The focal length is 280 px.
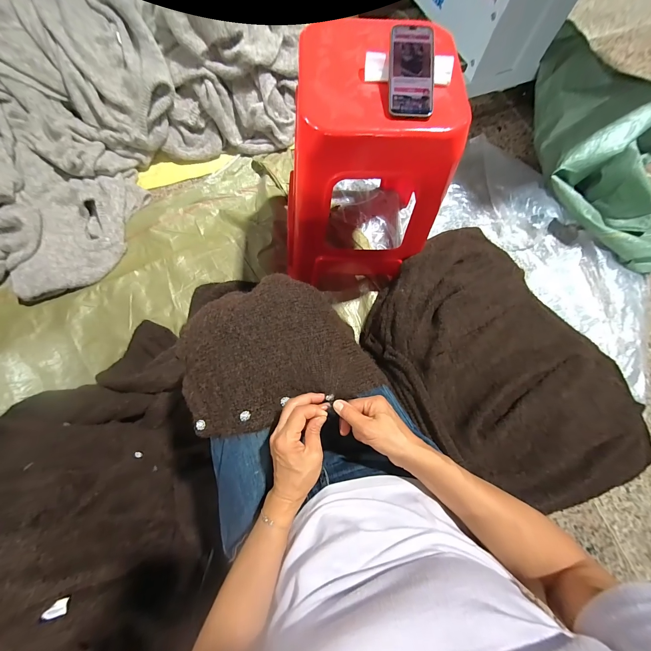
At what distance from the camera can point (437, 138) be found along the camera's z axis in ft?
1.596

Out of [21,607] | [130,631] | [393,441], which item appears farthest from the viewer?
[130,631]

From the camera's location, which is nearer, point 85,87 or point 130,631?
point 130,631

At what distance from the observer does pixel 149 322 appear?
2.778 ft

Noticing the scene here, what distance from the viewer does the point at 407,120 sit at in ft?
1.553

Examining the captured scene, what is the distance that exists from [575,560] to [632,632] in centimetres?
12.3

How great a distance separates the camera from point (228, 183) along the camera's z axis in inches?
40.38

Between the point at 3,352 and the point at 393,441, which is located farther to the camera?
the point at 3,352

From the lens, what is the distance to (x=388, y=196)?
104.8cm

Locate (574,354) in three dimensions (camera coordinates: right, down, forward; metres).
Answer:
(0.712, 0.084, 0.793)

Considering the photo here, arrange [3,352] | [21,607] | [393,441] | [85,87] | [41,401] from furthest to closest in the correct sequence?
[85,87]
[3,352]
[41,401]
[21,607]
[393,441]

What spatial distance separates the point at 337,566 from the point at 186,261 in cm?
92.7

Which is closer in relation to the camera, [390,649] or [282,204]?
[390,649]

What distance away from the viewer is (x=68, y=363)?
82.6 cm

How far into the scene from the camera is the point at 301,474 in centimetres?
34.2

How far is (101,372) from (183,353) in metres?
0.579

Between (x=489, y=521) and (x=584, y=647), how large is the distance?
0.526 ft

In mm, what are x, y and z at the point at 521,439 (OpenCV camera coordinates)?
(496, 288, 703)

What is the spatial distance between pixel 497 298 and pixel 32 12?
1681mm

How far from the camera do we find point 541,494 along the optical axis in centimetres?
67.8

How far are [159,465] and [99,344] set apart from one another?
0.438 meters

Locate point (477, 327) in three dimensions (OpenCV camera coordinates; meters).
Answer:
(0.428, 0.005, 0.781)

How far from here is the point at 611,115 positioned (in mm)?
867
